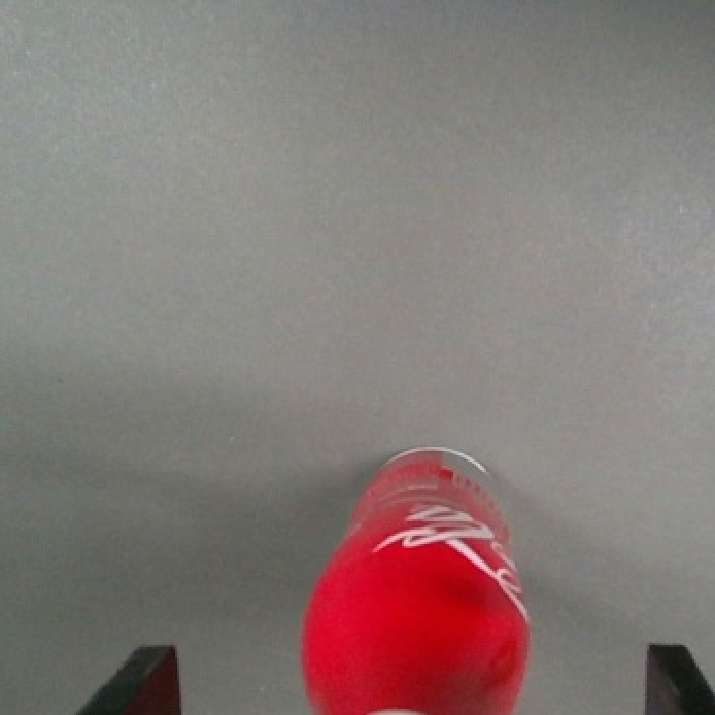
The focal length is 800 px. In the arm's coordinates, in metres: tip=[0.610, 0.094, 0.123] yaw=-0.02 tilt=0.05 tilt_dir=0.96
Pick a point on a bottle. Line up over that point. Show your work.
Bottle: at (415, 625)
Spot straight below the gripper: (405, 660)
Offset right in the picture ≈ 0.002 m
Offset up in the picture ≈ 0.008 m
Picture right, in the arm's axes = (cos(yaw), sin(yaw)) = (cos(-0.02), sin(-0.02)) = (1.000, -0.020)
Picture up, in the arm's axes = (-sin(yaw), cos(yaw)) = (0.020, 1.000)
Move = offset right * picture right + offset up * picture up = 0.002 * (1.000, -0.020) + 0.008 * (0.020, 1.000) = (0.002, 0.008) m
Goal = tip + move = (0.610, 0.094) + (0.002, 0.008) = (0.612, 0.102) m
Distance to move = sqrt(0.002^2 + 0.008^2) = 0.008 m
Already lined up (within 0.02 m)? 0.008 < 0.02, so yes
